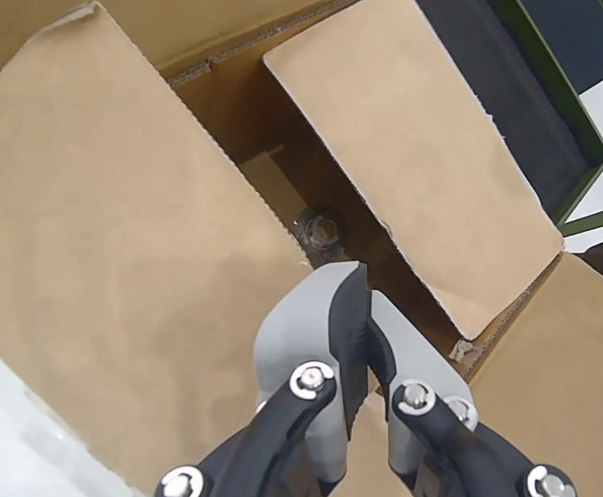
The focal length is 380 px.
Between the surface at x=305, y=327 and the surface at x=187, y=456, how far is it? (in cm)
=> 10.9 cm
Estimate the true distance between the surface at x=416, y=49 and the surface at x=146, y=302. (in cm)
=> 23.4 cm
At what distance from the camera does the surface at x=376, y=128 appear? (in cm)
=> 25.2 cm
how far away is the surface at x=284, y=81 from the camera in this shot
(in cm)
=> 24.4 cm
